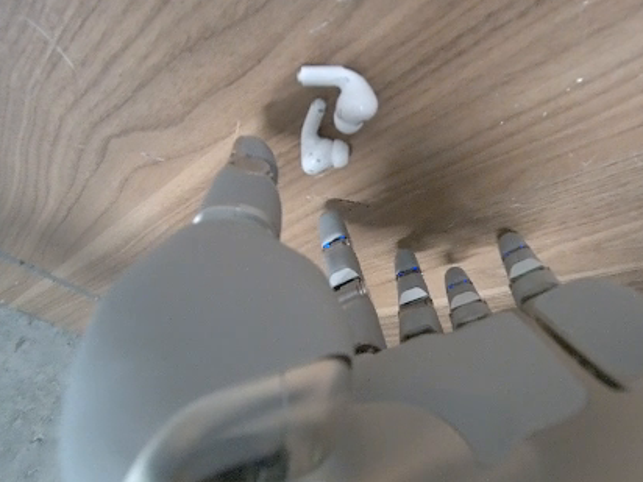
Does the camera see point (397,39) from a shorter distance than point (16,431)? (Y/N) Y
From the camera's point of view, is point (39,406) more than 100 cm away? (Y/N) N
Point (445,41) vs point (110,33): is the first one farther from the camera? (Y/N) N
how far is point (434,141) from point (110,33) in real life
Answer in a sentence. In the real scene, point (110,33) and point (434,141) are separated by 14.0 cm, point to point.
